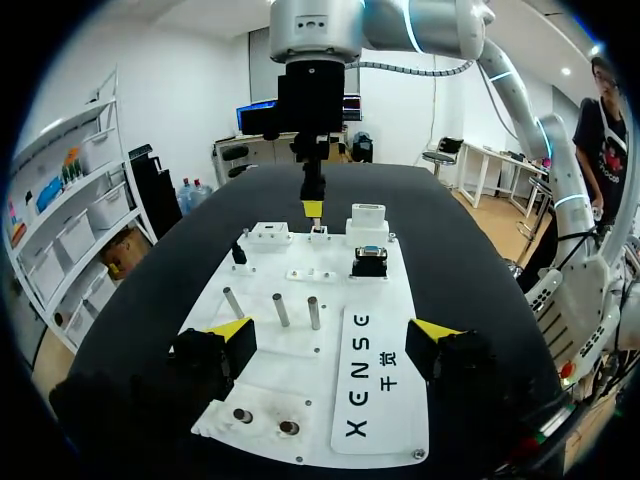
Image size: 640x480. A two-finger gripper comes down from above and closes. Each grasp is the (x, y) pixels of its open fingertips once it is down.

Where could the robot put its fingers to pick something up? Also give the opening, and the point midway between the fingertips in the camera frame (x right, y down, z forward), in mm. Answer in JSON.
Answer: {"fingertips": [[300, 328], [321, 308]], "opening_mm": 29, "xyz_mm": [-17, 68, 187]}

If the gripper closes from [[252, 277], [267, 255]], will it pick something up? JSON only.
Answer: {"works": false, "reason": "misses"}

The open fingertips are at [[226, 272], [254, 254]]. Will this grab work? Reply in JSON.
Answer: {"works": true}

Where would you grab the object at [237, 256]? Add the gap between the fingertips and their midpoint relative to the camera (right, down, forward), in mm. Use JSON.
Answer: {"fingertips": [[224, 267], [259, 260]], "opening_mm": 50, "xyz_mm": [-116, 26, 258]}

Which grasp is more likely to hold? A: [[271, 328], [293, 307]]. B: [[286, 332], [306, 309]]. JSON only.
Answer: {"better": "A", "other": "blocked"}

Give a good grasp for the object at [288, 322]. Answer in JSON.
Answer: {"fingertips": [[273, 308], [300, 320]]}

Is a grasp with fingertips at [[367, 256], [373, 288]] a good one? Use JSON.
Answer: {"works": true}

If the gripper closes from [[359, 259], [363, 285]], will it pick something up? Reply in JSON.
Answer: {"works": true}

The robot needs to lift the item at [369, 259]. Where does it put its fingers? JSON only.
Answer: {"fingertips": [[343, 282], [388, 260]]}

